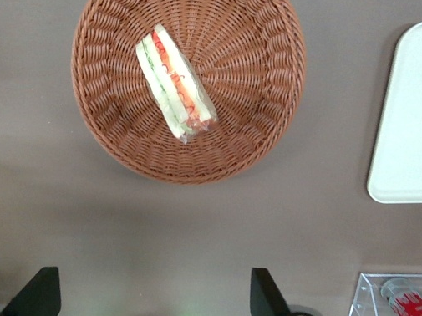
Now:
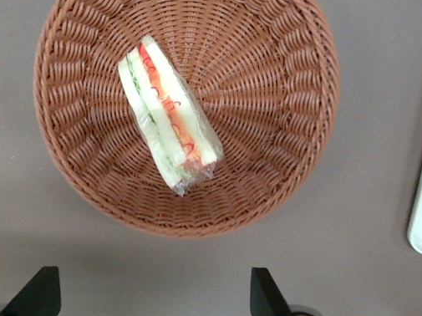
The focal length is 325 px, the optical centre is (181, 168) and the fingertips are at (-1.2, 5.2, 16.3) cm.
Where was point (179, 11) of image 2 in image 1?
[183, 4]
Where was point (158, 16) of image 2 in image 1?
[167, 8]
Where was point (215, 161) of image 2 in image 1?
[209, 119]
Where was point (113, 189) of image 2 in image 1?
[130, 146]
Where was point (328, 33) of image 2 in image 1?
[297, 23]
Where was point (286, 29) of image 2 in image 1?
[266, 19]
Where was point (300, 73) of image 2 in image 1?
[277, 53]
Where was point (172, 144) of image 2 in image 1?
[178, 106]
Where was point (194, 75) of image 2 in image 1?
[195, 55]
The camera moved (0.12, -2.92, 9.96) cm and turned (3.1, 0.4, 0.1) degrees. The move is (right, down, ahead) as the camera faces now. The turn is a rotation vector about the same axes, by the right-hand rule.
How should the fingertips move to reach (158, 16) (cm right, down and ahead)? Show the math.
In image 1: (167, 8)
Lens distortion: small
Corrected for the turn = (167, 8) rotated by (-3.1, -0.4, -0.1) degrees = (165, 29)
Disparity in y = 29 - 16 = 13 px
Pixels from centre = 29 - 168 = -139 px
Depth = (focal length * move down - pixels from centre * move ahead) / disparity = (325 * (-2.92) - (-139) * 9.96) / 13 = (-949 - (-1384.44)) / 13 = 435.44 / 13 = 33.5 cm
Right of the camera = (x - centre x) * depth / focal length = (158 - 181) * 33.5 / 325 = -2.4 cm
Down from the camera = (y - centre y) * depth / focal length = (16 - 168) * 33.5 / 325 = -15.7 cm
From the fingertips = (right, down, depth) - fingertips = (-2.4, -15.7, 33.5) - (-1.2, 5.2, 16.3) = (-1.2, -20.9, 17.2) cm
Is that point where the fingertips would close? no
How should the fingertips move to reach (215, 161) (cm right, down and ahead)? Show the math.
In image 1: (209, 119)
Lens distortion: small
Corrected for the turn = (209, 119) rotated by (-3.1, -0.4, -0.1) degrees = (206, 137)
Disparity in y = 137 - 161 = -24 px
Pixels from centre = 137 - 168 = -31 px
Depth = (focal length * move down - pixels from centre * move ahead) / disparity = (325 * (-2.92) - (-31) * 9.96) / (-24) = (-949 - (-308.76)) / (-24) = -640.24 / (-24) = 26.7 cm
Right of the camera = (x - centre x) * depth / focal length = (215 - 181) * 26.7 / 325 = 2.8 cm
Down from the camera = (y - centre y) * depth / focal length = (161 - 168) * 26.7 / 325 = -0.6 cm
From the fingertips = (right, down, depth) - fingertips = (2.8, -0.6, 26.7) - (-1.2, 5.2, 16.3) = (4.0, -5.8, 10.4) cm
Is that point where the fingertips would close? no
